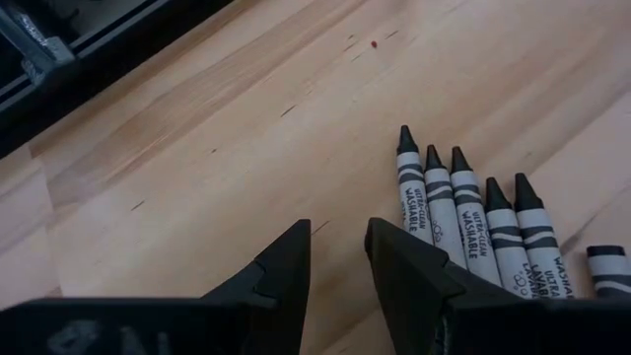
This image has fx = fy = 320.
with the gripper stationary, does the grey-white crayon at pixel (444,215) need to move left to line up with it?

Yes

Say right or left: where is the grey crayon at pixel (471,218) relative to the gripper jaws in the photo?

Right

